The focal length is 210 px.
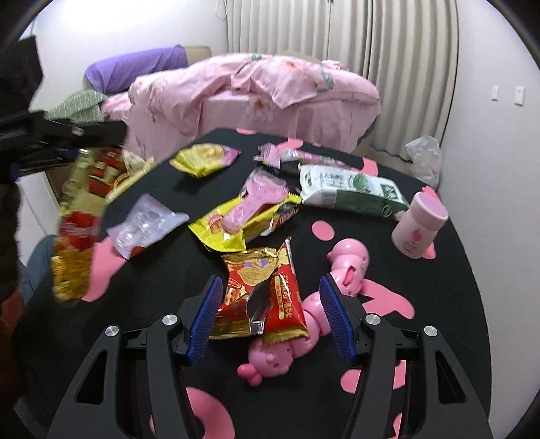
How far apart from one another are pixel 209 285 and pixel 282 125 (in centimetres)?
49.1

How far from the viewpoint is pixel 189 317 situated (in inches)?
3.06

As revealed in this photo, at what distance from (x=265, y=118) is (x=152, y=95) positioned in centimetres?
45.3

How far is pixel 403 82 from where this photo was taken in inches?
52.39

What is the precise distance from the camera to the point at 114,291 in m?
0.143

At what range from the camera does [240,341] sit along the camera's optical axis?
135mm

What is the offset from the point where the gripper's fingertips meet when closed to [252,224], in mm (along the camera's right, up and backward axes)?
(-17, 39, -64)

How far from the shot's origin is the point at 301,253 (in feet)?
0.665

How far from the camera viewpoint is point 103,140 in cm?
9.4

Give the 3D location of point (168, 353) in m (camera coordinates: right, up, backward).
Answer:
(-0.035, -0.043, -0.056)

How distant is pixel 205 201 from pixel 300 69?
0.429 meters

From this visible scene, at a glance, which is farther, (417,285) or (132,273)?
(417,285)

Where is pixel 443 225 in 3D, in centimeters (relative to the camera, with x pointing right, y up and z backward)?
(30.5, 0.2, -27.2)

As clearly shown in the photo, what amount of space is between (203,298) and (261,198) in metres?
0.153

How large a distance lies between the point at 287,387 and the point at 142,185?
1.005 feet

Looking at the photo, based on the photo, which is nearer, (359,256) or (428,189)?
(359,256)

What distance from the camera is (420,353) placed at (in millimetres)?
52

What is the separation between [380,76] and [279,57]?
1.754 m

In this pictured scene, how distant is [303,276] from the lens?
184mm

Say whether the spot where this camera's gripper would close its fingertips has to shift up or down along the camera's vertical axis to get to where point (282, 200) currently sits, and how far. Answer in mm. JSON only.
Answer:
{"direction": "up", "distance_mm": 66}

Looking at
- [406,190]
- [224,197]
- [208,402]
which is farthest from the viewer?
[406,190]

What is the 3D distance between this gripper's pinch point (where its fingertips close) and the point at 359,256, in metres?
0.082

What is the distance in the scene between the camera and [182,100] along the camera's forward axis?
548 millimetres

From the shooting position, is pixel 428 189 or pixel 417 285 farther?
pixel 428 189

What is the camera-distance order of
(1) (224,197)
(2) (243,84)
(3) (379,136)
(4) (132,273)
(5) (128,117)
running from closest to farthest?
1. (4) (132,273)
2. (1) (224,197)
3. (2) (243,84)
4. (5) (128,117)
5. (3) (379,136)

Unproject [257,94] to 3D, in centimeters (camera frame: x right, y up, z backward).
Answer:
(-3.5, 37.2, -49.9)

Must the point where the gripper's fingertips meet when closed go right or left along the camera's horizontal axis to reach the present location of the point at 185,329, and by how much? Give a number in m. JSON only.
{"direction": "left", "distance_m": 0.035}
